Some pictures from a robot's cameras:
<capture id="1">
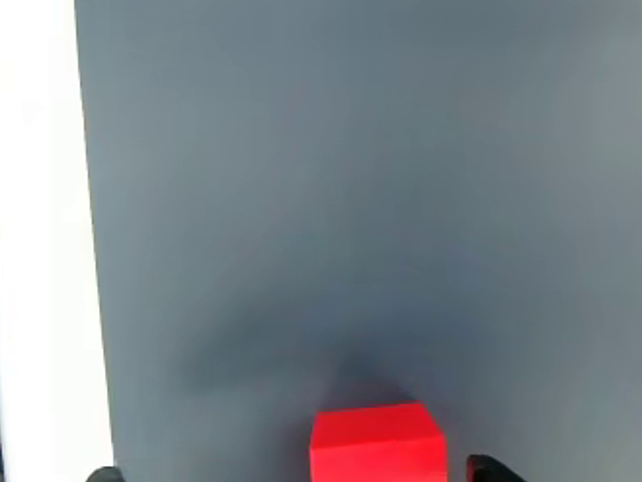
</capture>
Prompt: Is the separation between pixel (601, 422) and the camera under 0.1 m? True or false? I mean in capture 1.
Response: False.

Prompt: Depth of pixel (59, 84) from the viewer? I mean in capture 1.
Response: I'd say 0.188 m.

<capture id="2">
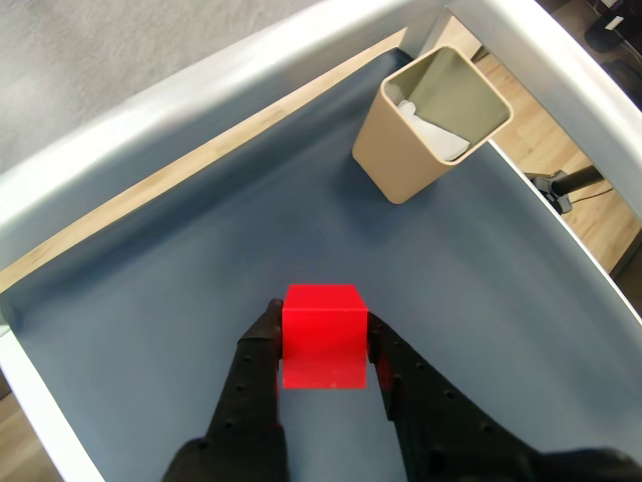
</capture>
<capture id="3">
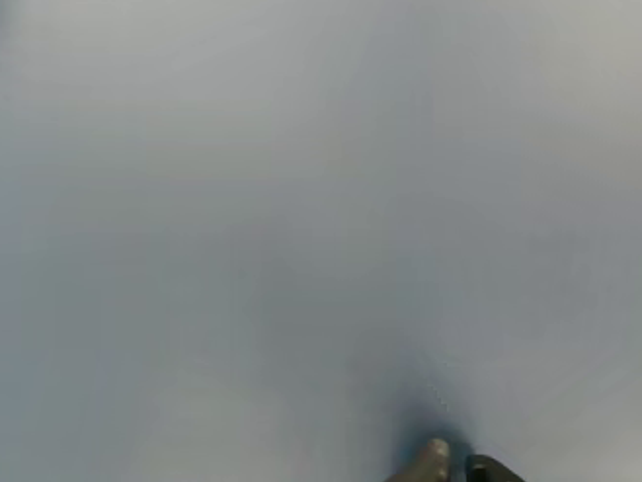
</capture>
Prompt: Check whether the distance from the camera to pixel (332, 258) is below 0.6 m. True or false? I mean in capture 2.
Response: True.

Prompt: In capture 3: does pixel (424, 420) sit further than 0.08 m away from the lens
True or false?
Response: True.

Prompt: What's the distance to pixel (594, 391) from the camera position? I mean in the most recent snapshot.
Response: The camera is 0.144 m from pixel (594, 391).

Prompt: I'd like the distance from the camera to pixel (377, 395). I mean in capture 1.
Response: Looks like 0.195 m.

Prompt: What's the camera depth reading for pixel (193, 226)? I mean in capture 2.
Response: 0.283 m.

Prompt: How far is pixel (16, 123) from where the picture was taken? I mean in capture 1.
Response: I'd estimate 0.187 m.

